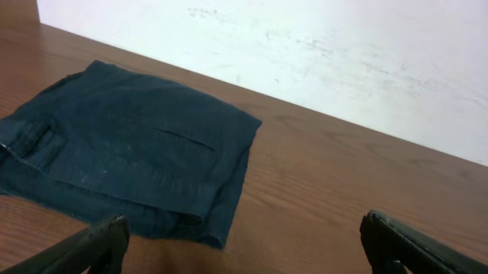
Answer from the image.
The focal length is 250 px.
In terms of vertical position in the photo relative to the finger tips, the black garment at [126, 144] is further up.
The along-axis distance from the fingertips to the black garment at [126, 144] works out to 7 in.
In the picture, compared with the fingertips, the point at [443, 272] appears lower.
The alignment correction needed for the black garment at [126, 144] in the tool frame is 5 in to the left and 2 in down.
